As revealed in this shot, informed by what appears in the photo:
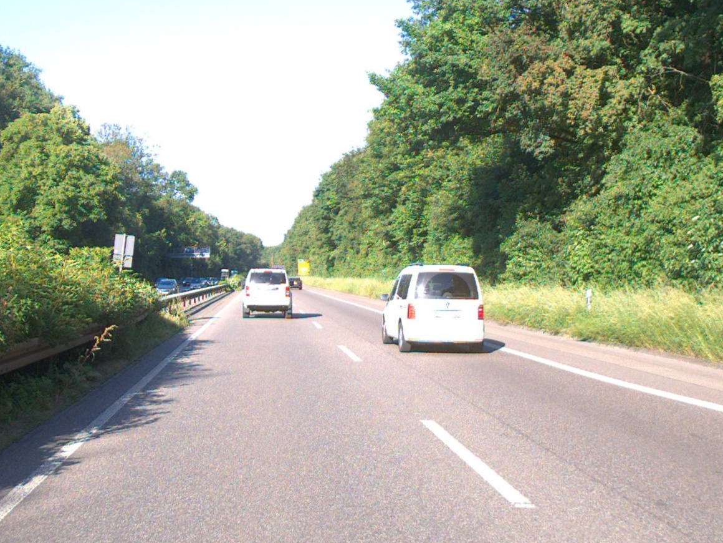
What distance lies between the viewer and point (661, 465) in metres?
8.58

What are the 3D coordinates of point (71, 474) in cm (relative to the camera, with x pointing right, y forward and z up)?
(-219, 748, -146)

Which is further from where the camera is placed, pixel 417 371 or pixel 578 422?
pixel 417 371

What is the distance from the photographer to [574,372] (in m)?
16.4

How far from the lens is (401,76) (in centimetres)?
3907

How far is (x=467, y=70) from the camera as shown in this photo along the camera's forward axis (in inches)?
1464

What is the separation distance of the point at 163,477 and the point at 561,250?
32.3 meters

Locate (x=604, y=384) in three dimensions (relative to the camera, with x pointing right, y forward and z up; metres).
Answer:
(3.48, 14.78, -1.55)

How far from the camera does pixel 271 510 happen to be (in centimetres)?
651

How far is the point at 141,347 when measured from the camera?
19.9 m

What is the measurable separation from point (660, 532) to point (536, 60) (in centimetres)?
3091

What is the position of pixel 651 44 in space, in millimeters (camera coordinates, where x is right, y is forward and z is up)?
(9524, 33992, 7151)

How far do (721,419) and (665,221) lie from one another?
18.7m

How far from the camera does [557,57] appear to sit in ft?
119

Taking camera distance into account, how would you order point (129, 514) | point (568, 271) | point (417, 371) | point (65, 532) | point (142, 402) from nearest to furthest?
1. point (65, 532)
2. point (129, 514)
3. point (142, 402)
4. point (417, 371)
5. point (568, 271)

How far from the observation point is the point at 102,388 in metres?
13.2

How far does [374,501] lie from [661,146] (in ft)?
87.8

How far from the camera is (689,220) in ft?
91.3

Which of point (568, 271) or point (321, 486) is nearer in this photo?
point (321, 486)

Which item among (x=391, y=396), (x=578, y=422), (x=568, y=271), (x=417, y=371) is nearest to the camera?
(x=578, y=422)

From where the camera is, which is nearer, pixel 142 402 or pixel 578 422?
pixel 578 422

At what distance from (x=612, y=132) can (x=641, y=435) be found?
27756mm

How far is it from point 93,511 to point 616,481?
156 inches
